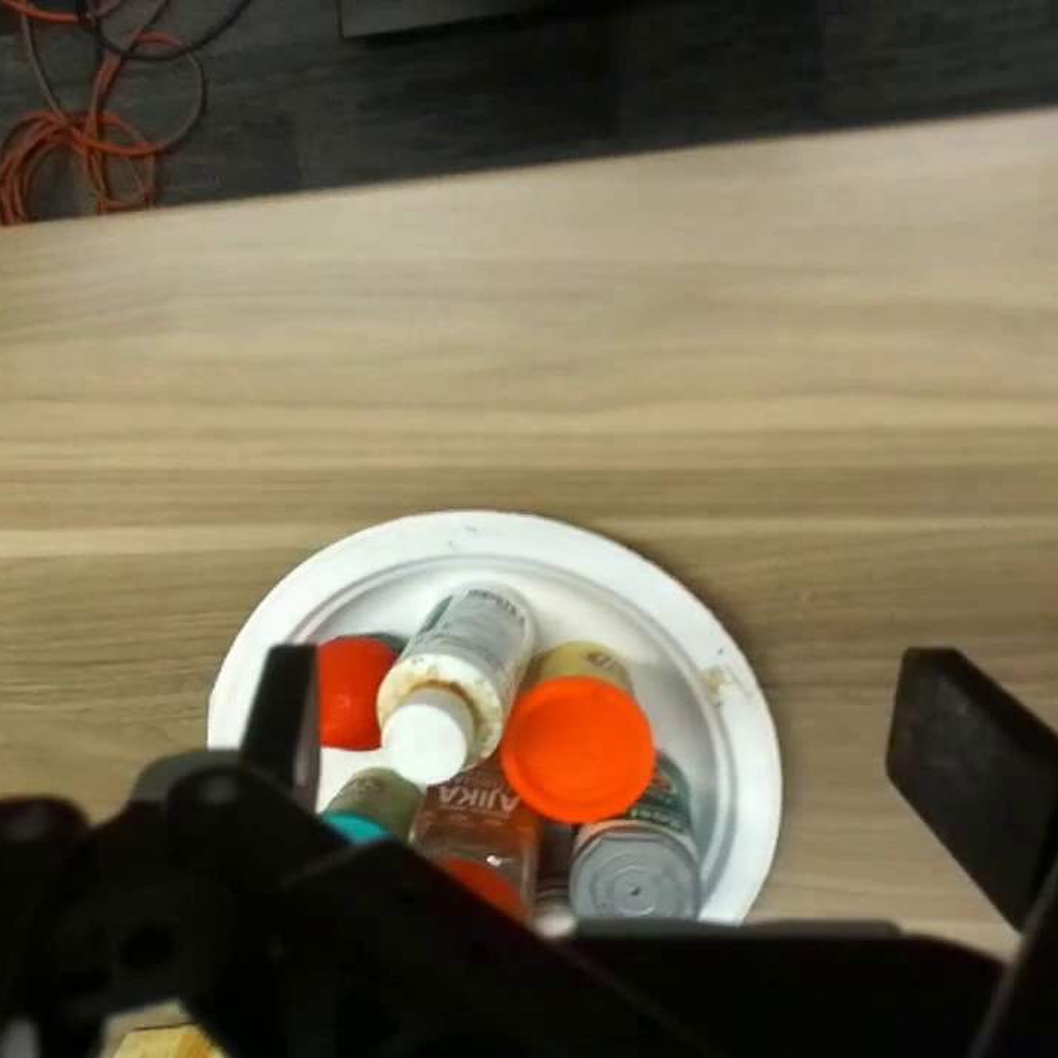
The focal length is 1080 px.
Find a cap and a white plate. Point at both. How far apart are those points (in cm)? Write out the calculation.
Cap: at (575, 744), depth ≈ 36.5 cm
White plate: at (366, 585), depth ≈ 41.2 cm
Gap across the image ≈ 8.9 cm
Depth gap = 41.2 - 36.5 = 4.7 cm
Straight-line distance = √(gap across the image² + depth gap²) = √(8.9² + 4.7²) = 10.1 cm
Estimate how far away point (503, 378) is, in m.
0.389
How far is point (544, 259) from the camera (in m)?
0.375
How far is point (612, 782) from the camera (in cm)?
36.5
